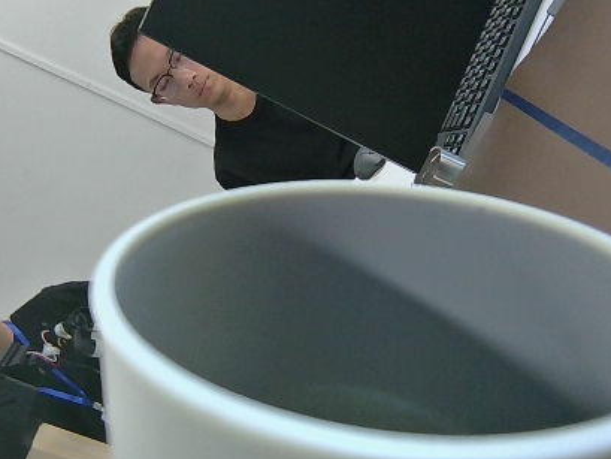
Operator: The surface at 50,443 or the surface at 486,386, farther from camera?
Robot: The surface at 50,443
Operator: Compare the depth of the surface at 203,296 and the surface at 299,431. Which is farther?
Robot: The surface at 203,296
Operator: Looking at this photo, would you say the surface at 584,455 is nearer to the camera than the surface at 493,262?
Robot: Yes
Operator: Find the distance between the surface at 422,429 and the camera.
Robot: 13.8 cm
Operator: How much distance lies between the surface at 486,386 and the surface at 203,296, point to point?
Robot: 5.6 cm
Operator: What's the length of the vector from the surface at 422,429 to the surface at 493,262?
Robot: 3.7 cm
